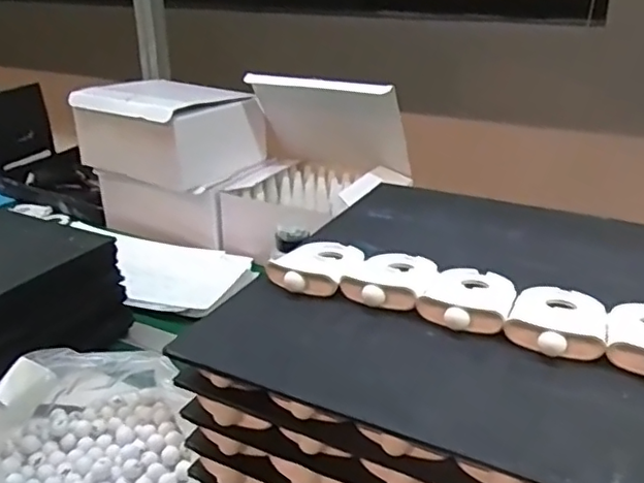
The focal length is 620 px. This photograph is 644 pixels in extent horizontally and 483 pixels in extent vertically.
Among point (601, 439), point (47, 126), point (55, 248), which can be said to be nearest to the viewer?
point (601, 439)

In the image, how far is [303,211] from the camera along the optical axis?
1.00 metres

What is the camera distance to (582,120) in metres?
1.91

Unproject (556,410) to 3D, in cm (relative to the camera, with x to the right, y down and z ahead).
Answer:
(12.7, 9.1, 33.9)

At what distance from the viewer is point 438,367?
0.37m

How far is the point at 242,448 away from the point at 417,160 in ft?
5.33

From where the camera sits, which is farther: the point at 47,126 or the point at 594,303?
the point at 47,126

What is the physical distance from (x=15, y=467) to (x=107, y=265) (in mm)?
281

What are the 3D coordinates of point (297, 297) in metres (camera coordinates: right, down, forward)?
(-0.018, 0.041, 0.456)

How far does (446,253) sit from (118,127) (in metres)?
0.69

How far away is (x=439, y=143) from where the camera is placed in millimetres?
1920

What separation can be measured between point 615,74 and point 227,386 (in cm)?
161.0

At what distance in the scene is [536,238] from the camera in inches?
21.02

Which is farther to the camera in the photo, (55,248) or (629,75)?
(629,75)

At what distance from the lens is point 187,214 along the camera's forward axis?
1.09 metres

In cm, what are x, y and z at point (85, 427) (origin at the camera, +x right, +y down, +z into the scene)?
(-22.5, 17.7, 58.9)

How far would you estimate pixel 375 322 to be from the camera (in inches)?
16.73

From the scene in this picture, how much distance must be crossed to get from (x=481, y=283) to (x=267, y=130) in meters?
0.64

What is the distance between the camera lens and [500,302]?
42.6 cm

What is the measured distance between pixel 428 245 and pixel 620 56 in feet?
4.45

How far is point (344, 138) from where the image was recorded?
1009 mm

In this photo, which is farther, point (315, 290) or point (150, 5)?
point (150, 5)

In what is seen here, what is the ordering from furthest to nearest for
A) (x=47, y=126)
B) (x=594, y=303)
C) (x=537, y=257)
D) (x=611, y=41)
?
(x=611, y=41)
(x=47, y=126)
(x=537, y=257)
(x=594, y=303)
